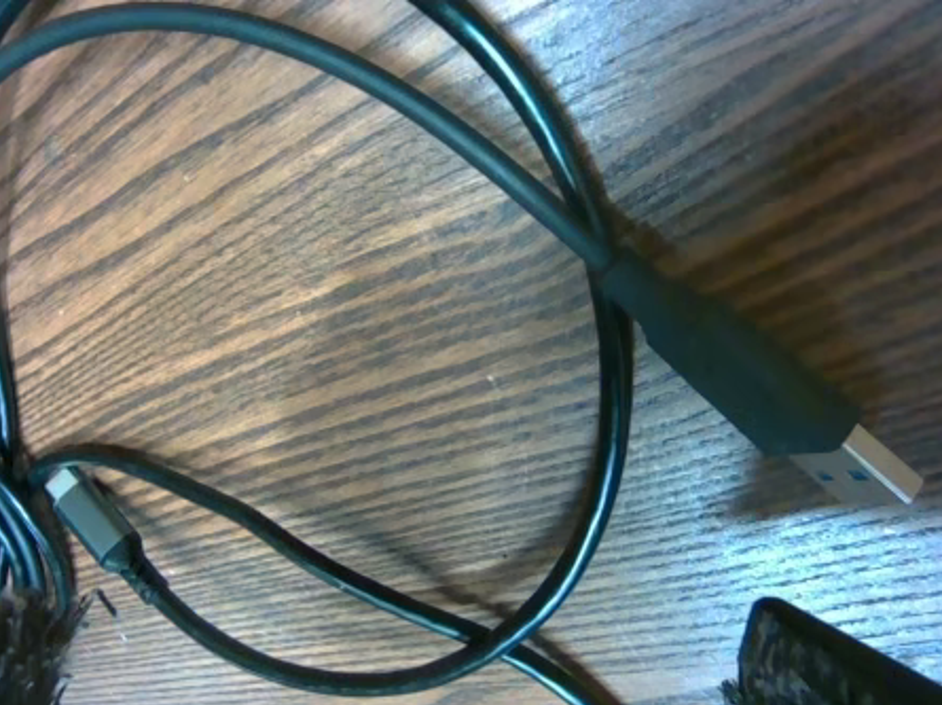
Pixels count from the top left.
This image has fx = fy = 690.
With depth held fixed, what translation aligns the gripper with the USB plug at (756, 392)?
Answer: Lining the jaws up with the USB plug at (756, 392) requires a translation of 45 mm right and 32 mm up.
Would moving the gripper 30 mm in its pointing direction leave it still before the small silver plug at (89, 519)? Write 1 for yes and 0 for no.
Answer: 1
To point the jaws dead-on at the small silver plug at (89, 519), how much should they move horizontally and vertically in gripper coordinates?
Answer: To line the gripper up with the small silver plug at (89, 519) in its own frame, it should move 81 mm left and 33 mm down.
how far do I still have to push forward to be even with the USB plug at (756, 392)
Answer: Along the tool axis, the USB plug at (756, 392) sits beyond the tool tip by 9 mm.
